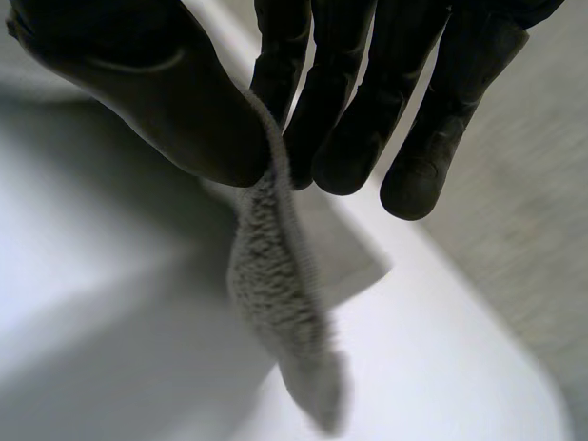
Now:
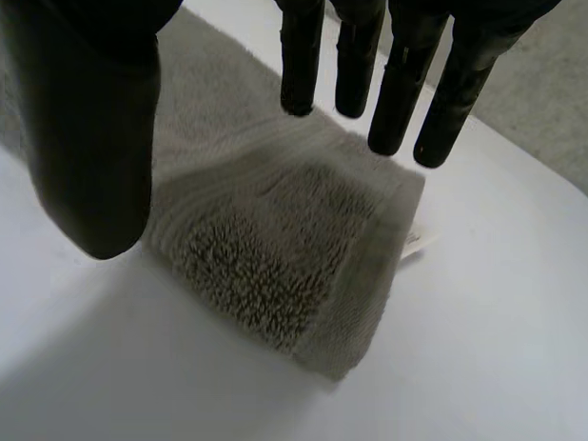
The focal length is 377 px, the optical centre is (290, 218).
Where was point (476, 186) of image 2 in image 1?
[454, 370]
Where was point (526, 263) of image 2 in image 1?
out of view
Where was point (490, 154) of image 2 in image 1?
[474, 331]
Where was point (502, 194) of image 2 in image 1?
[478, 382]
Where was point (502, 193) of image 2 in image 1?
[478, 381]
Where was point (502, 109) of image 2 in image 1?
[495, 284]
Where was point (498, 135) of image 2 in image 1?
[485, 308]
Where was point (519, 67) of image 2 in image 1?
[517, 254]
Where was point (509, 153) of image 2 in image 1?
[492, 331]
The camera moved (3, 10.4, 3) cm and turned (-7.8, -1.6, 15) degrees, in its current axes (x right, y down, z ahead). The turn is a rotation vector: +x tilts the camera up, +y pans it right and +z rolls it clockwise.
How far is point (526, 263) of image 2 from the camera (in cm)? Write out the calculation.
In image 1: out of view, so can't triangulate
Depth ≈ 38.1 cm
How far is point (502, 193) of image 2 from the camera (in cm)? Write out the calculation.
In image 1: (478, 381)
Lens distortion: small
Without the rotation = (478, 381) rotated by (7.8, 1.6, -15) degrees = (512, 273)
Parallax in y = 273 − 193 = 80 px
Pixels from centre = 273 − 218 = 55 px
Depth = (focal length × move down − pixels from centre × move ahead) / parallax = (377 × 10.4 − 55 × 3) / 80 = (3920.8 − 165) / 80 = 3755.8 / 80 = 46.9 cm
